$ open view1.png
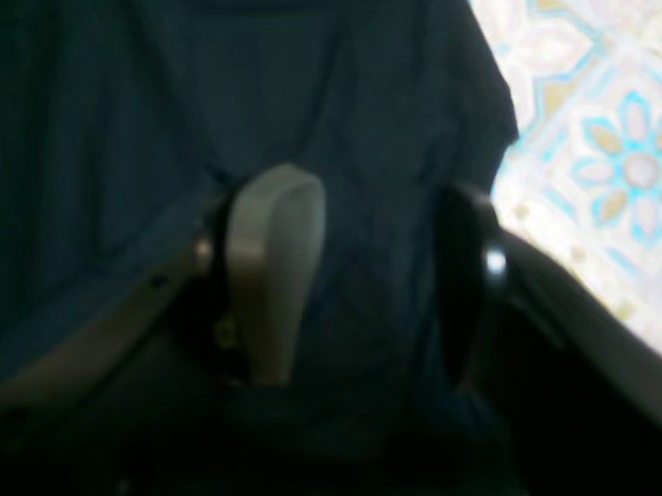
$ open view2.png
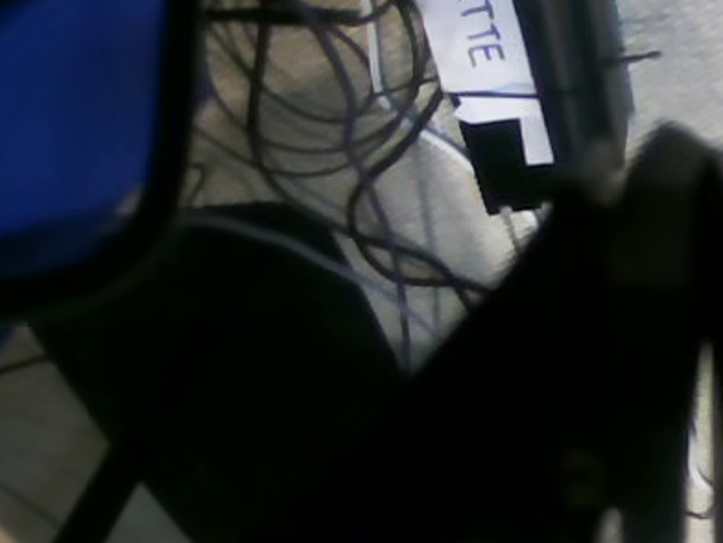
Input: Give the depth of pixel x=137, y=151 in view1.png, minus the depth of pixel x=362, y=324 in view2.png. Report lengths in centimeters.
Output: -60.5
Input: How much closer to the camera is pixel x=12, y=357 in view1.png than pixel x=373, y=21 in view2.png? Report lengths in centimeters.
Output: 45.5
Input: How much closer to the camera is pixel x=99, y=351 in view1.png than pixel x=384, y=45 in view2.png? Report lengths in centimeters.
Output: 63.8
